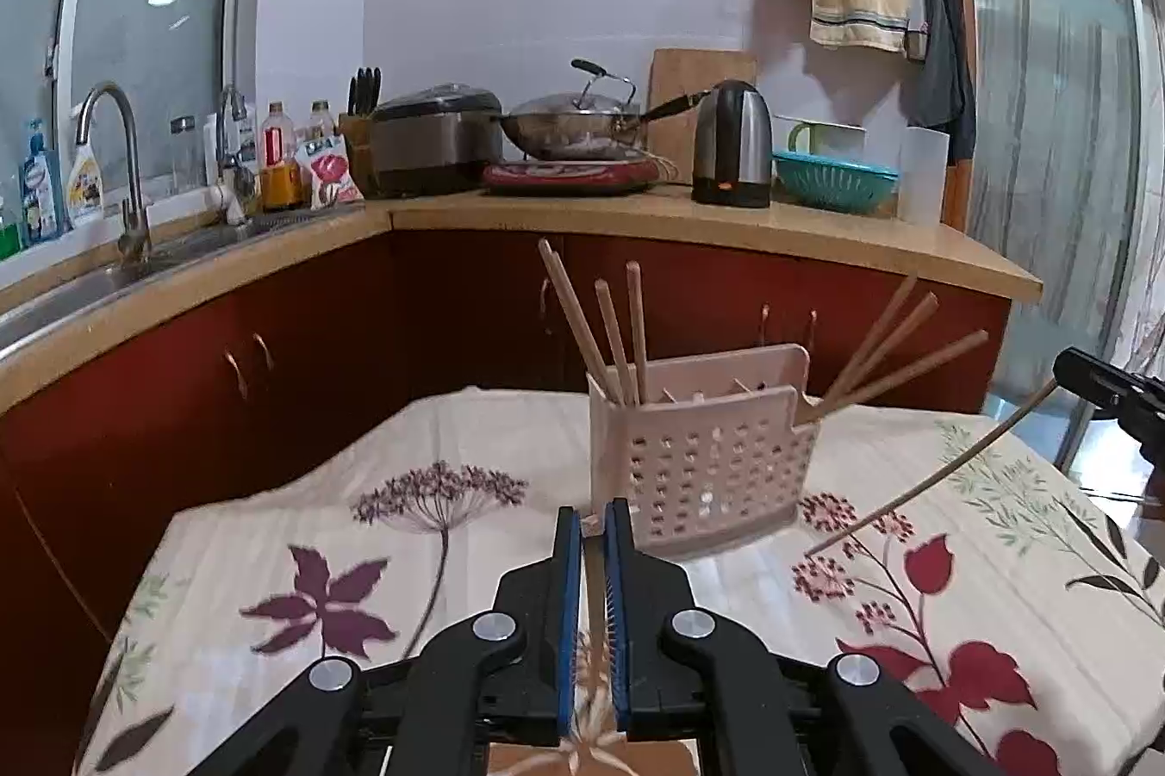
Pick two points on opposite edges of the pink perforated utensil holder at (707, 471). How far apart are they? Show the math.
Real size ≈ 15.7 cm
Edges: (691, 356), (716, 549)
Apparent size = √((716 − 691)² + (549 − 356)²) = 195 px
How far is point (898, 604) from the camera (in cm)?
34.4
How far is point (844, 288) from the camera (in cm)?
71.6
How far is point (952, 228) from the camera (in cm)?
97.7
